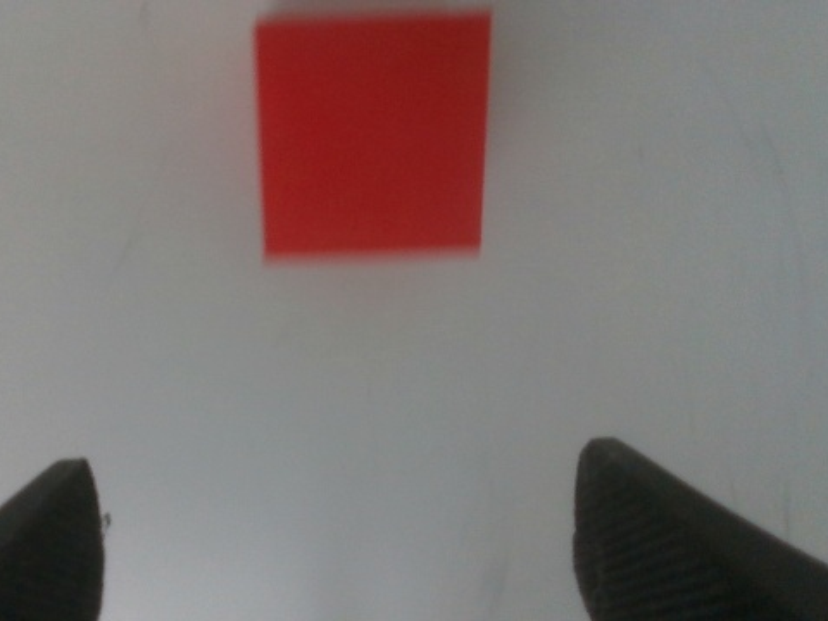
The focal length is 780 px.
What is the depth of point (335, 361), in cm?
22.9
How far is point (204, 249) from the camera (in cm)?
21.9
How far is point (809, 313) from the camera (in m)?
0.23
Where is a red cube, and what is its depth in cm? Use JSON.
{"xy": [371, 78], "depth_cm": 16.2}
